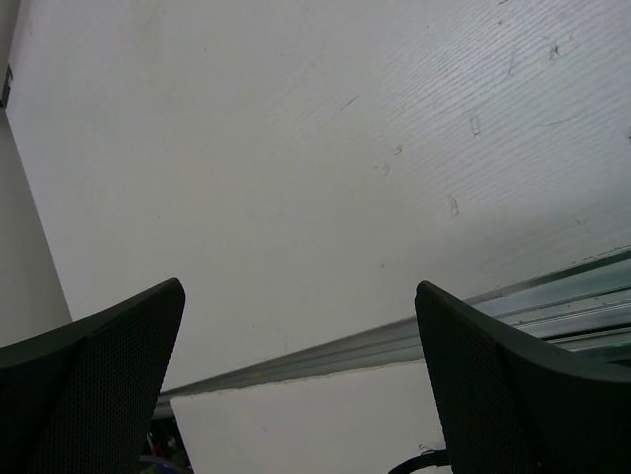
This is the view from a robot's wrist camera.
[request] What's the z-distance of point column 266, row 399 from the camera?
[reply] Its depth is about 38.9 cm.
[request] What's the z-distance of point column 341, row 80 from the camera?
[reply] Its depth is about 27.7 cm.
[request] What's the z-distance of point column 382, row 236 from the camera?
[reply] Its depth is about 27.8 cm.
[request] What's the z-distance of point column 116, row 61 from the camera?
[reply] Its depth is about 47.6 cm.
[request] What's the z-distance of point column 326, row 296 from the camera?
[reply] Its depth is about 32.1 cm.
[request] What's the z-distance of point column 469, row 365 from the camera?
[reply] Its depth is about 9.8 cm.
